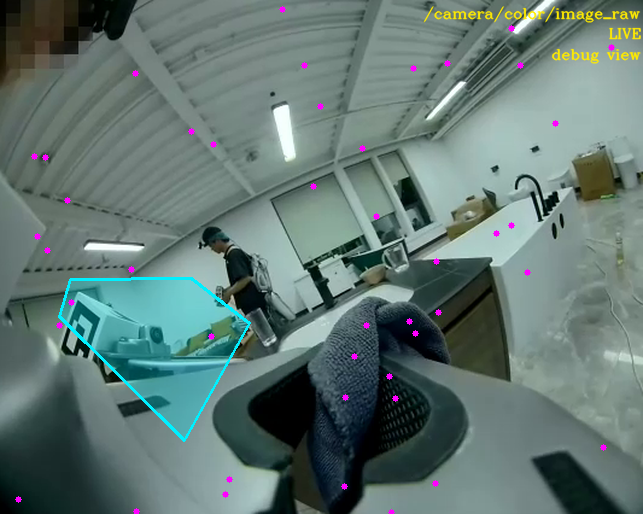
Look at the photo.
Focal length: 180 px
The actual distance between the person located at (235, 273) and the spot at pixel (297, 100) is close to 228 cm.
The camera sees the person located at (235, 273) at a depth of 163 cm.
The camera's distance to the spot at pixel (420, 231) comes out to 398 cm.
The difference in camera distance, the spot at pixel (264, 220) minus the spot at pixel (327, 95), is 177 cm.
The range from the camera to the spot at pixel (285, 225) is 393 cm.
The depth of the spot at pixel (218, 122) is 177 cm.
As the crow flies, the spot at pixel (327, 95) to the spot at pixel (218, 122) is 149 cm.
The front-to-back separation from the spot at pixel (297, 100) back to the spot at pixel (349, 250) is 205 cm.
